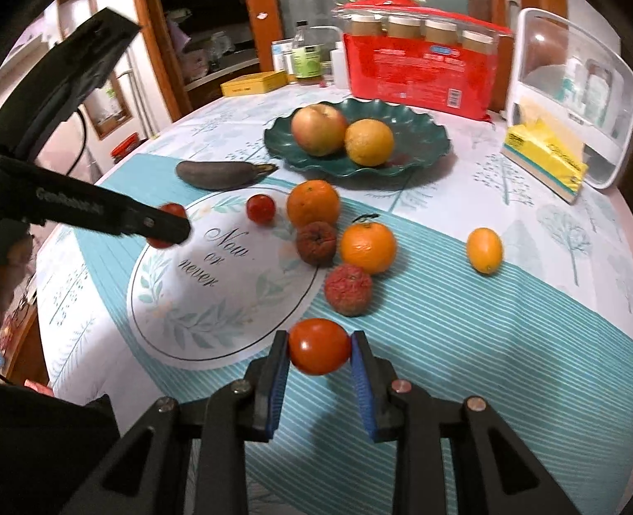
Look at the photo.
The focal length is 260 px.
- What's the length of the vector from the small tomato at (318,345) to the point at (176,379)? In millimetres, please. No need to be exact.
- That's roughly 119 millimeters.
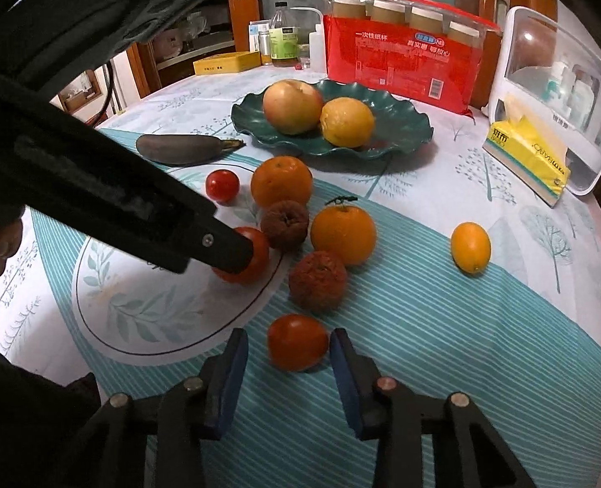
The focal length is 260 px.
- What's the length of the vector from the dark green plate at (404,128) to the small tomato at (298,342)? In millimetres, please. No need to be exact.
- That's roughly 286 millimeters.
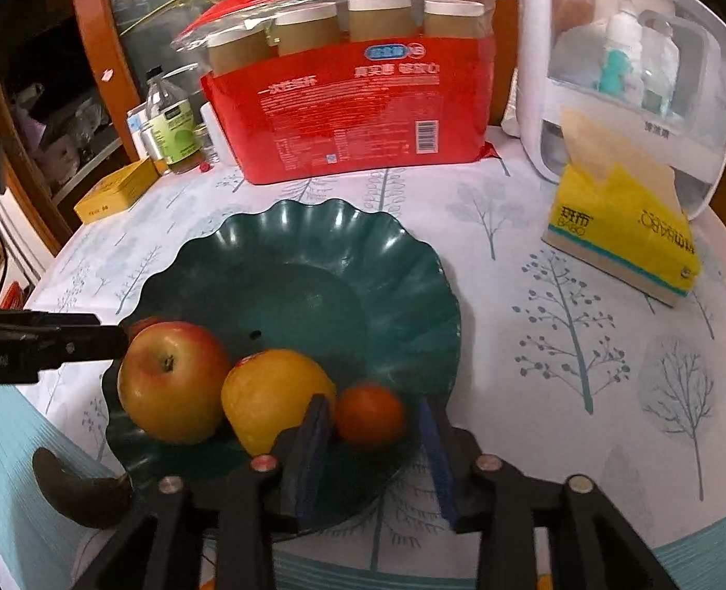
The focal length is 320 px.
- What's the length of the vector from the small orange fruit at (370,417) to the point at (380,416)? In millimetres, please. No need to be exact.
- That's roughly 3 millimeters.
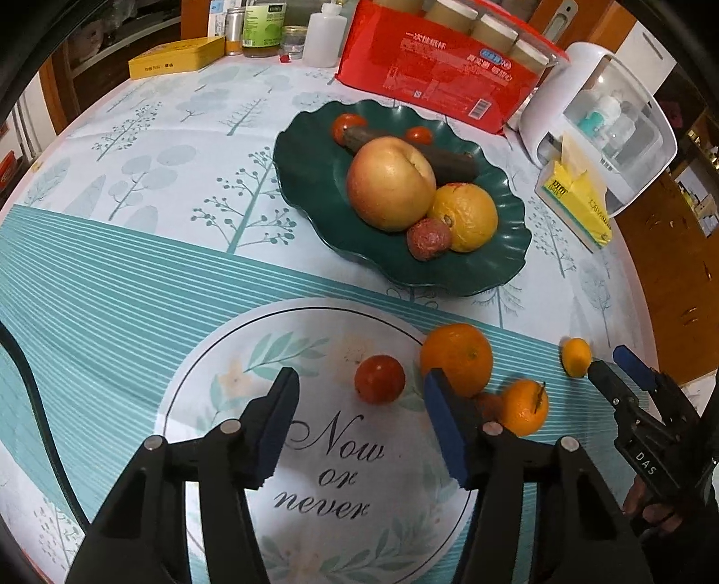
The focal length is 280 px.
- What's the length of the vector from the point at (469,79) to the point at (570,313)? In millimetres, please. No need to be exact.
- That's roughly 333 millimeters.
